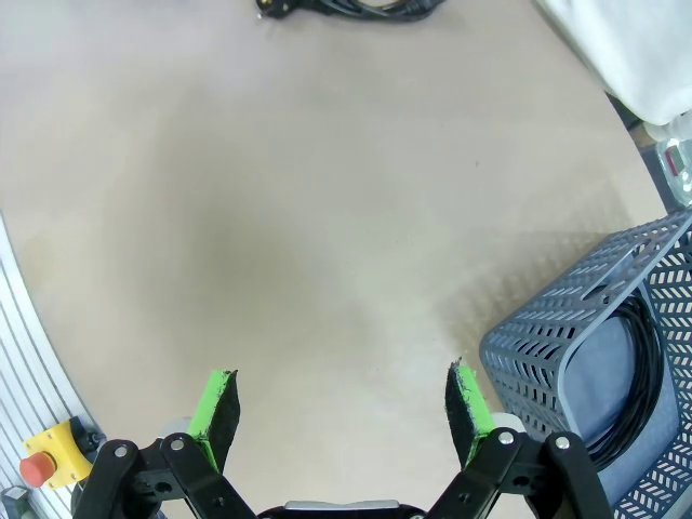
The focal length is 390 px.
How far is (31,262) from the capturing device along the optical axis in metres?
0.27

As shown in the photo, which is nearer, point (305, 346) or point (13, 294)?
point (305, 346)

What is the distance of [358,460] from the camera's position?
28.8cm

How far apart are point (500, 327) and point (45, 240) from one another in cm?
39.1

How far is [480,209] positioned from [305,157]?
14.8cm

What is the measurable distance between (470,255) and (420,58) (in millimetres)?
180

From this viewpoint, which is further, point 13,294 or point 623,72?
point 13,294

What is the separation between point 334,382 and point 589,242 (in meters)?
0.26

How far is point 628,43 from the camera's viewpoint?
0.29m

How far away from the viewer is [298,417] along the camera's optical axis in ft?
0.94

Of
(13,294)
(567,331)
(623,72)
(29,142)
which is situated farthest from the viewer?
(13,294)

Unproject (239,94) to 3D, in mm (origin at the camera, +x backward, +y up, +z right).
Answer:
(-292, 144, -88)

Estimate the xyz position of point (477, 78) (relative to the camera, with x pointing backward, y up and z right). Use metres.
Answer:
(-0.315, 0.175, 0.120)

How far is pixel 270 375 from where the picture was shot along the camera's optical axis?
0.28 metres

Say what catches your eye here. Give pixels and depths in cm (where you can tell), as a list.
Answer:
- emergency stop button (38, 468): 29.7 cm
- black cable (640, 373)
- table cable (346, 10)

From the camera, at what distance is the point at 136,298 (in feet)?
0.91

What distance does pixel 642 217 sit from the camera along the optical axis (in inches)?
12.91

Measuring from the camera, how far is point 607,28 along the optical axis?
11.52 inches
